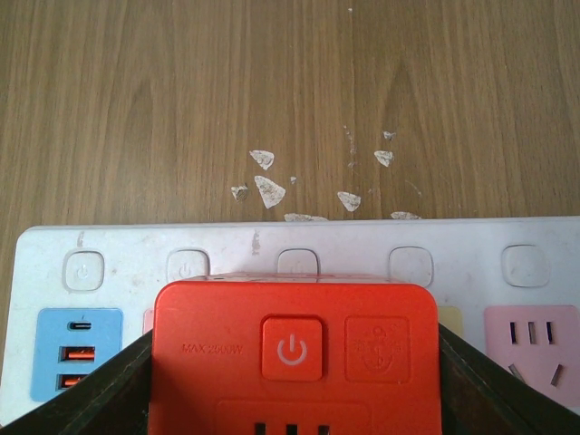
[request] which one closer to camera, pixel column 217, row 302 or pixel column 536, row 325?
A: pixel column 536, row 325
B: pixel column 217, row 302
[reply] B
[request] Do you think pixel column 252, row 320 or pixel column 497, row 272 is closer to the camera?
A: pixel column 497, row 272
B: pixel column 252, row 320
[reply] B
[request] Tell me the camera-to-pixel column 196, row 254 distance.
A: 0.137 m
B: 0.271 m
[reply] A
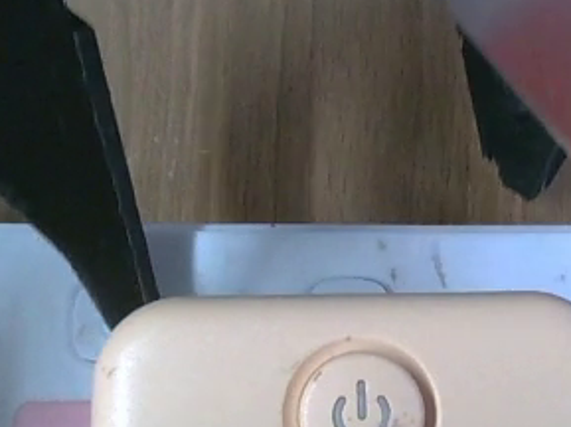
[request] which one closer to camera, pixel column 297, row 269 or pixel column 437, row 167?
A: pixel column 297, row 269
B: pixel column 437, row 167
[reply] A
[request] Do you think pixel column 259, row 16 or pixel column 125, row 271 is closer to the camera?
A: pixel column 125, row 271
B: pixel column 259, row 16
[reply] A
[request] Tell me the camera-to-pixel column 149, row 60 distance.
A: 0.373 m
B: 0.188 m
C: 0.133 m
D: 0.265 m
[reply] B
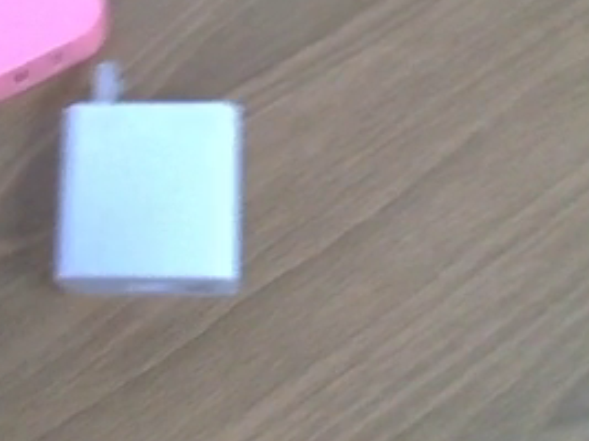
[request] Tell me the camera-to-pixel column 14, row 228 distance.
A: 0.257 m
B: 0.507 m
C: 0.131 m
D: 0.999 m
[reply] A
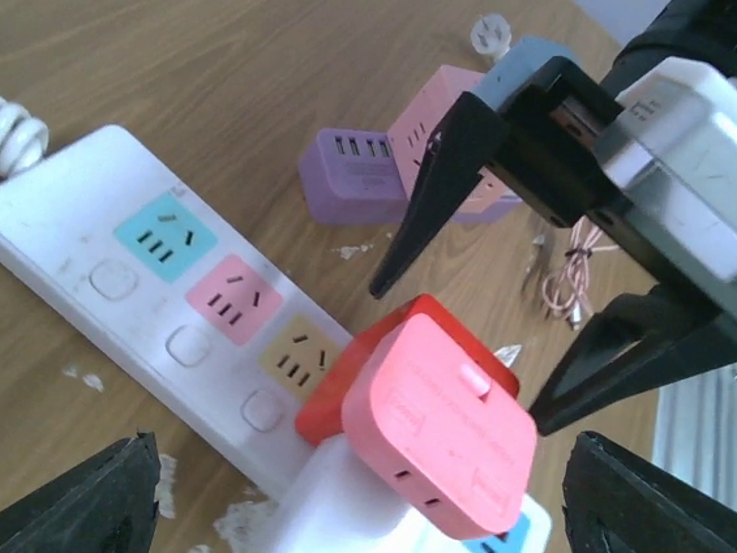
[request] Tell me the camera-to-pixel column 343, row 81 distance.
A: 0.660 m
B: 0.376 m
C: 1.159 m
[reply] B
